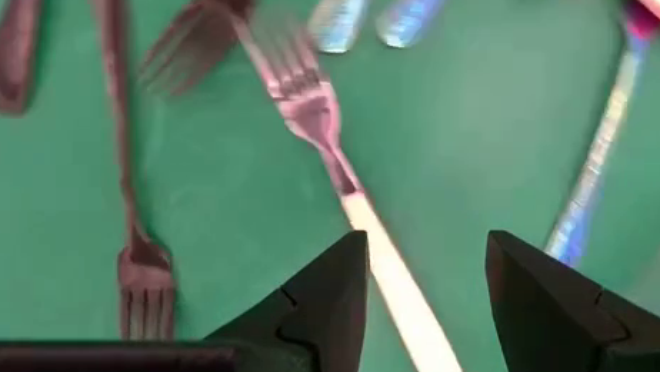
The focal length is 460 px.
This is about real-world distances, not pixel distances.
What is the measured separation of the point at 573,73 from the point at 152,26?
0.660 feet

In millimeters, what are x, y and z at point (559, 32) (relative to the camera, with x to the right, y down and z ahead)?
(112, -75, 212)

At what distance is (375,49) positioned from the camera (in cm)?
21.6

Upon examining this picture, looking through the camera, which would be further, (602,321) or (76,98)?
(76,98)

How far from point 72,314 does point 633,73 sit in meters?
0.299

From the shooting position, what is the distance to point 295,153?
0.731 ft

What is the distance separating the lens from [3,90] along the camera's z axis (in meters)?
0.222

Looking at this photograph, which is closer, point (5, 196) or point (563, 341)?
point (563, 341)

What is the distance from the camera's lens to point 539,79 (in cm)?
21.5

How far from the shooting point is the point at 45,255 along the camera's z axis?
0.761 feet

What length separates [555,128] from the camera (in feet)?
0.716

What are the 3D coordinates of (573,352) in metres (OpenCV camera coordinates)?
(0.034, 0.024, 0.063)

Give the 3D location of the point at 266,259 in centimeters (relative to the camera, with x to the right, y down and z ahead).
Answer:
(-3.0, 3.6, 23.0)

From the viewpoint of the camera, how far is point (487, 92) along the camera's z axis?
21.7 cm

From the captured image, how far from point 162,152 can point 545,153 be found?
0.607ft

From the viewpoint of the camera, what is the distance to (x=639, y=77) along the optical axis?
0.214 m

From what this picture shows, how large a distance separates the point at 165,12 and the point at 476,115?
0.153 metres

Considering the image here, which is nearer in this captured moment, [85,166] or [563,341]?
[563,341]

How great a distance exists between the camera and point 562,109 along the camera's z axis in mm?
217

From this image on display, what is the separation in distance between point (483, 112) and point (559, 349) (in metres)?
0.168
